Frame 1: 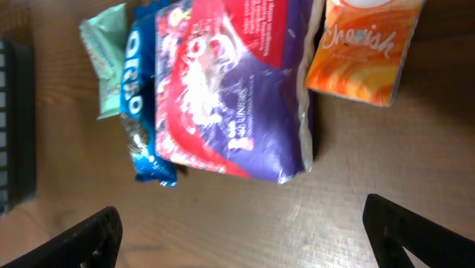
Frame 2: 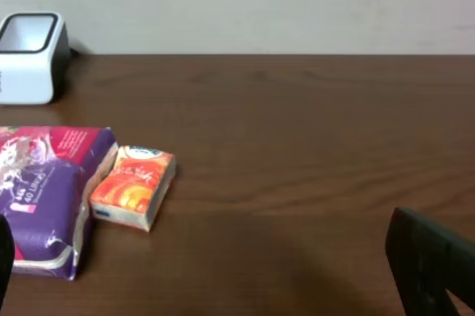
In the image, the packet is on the left.
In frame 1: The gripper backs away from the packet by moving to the left.
